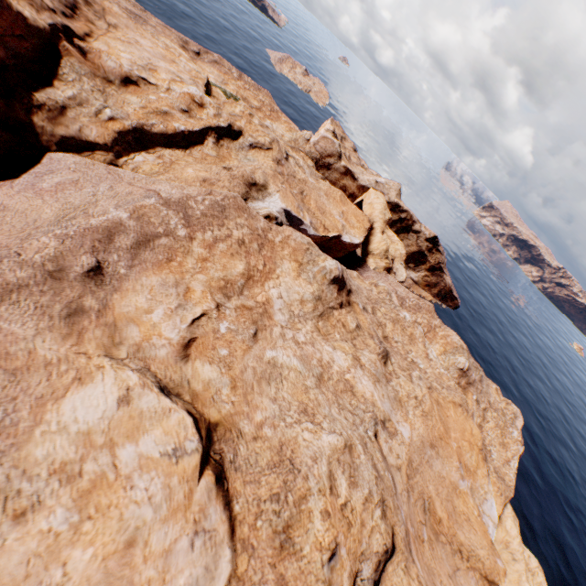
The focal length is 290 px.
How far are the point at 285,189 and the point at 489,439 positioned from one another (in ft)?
137

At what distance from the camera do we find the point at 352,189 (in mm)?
59031

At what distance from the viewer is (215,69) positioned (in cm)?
5012

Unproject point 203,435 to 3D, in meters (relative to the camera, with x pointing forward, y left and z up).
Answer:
(13.98, 4.26, -6.80)

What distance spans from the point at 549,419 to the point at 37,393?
95473 millimetres

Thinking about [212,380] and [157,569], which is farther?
[212,380]

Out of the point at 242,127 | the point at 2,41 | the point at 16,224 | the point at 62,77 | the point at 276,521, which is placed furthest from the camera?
the point at 242,127

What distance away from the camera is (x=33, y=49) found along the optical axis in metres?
22.5

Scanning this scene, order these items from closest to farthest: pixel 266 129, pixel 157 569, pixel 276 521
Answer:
pixel 157 569 < pixel 276 521 < pixel 266 129

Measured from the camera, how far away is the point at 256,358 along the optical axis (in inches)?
765

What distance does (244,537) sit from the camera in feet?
42.0

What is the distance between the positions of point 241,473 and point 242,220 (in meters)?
18.4

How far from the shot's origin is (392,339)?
31922 millimetres

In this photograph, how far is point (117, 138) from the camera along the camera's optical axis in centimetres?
2505

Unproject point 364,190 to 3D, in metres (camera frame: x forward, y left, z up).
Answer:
(59.69, -14.64, 20.80)

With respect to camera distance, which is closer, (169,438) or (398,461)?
(169,438)

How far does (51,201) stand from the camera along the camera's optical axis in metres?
18.0

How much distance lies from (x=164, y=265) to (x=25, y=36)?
20826 millimetres

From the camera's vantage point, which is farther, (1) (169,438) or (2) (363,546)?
(2) (363,546)

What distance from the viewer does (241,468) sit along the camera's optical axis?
14562 mm

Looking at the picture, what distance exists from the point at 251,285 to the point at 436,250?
5776 centimetres

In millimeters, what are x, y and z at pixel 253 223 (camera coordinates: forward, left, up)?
(25594, 3479, 6039)

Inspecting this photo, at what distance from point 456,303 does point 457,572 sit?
208 ft
